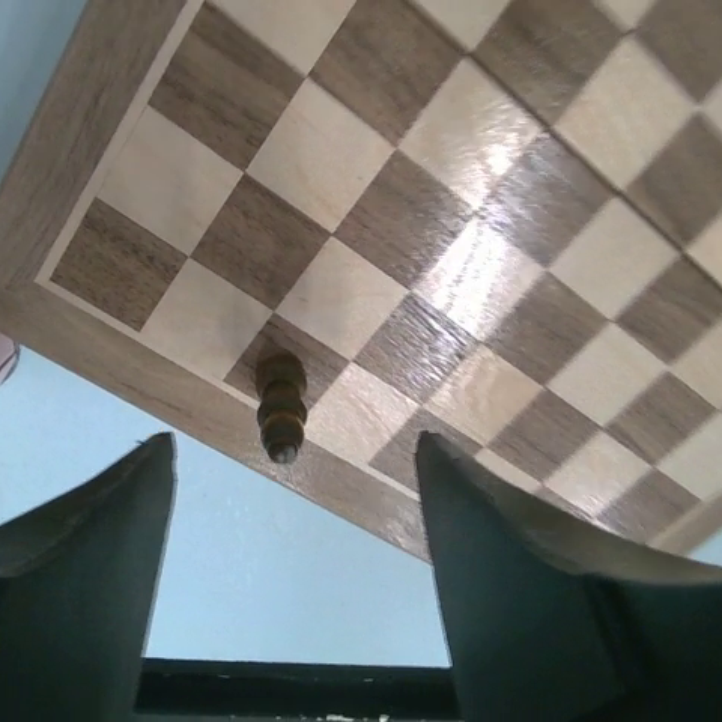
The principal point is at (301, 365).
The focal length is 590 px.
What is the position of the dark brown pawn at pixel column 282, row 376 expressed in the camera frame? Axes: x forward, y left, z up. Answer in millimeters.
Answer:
(182, 6, -3)
